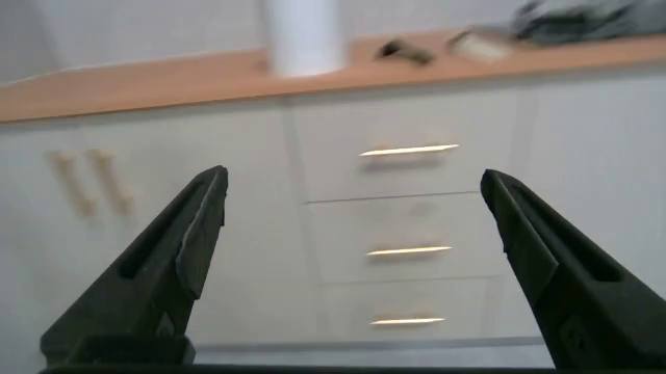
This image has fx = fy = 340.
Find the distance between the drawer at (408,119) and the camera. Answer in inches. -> 23.0
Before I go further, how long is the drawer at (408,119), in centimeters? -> 37.4
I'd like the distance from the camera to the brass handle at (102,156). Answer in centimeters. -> 62.5
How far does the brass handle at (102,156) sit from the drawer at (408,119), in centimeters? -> 55.6
